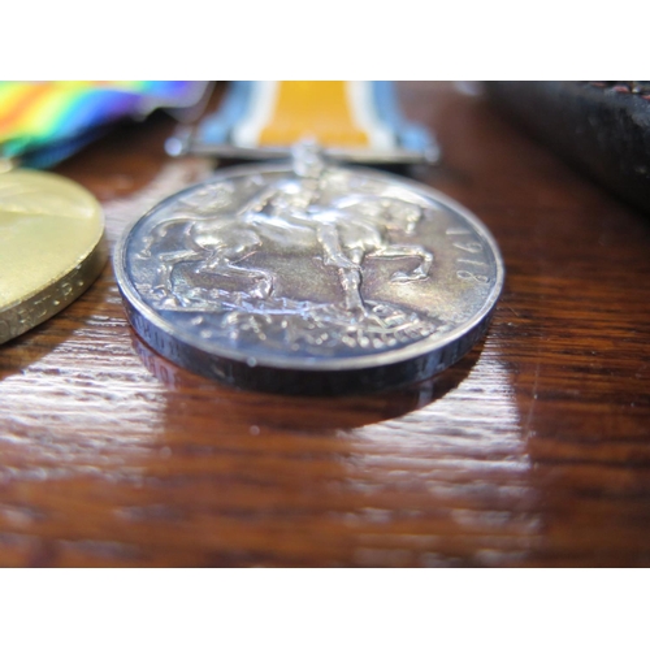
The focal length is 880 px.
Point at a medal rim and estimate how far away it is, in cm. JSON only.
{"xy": [308, 362], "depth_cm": 7.6}
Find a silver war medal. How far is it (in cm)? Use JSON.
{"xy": [310, 278], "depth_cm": 8.6}
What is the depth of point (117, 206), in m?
0.107
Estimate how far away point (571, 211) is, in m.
0.109
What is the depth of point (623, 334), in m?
0.087
